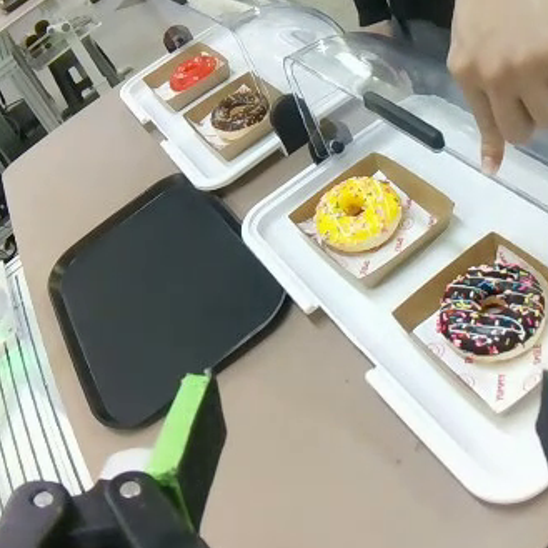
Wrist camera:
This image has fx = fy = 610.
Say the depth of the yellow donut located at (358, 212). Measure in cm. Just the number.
61.5
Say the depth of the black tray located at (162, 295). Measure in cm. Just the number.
66.8
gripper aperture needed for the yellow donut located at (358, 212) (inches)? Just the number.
3.4
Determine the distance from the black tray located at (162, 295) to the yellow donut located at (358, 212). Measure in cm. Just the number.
24.8
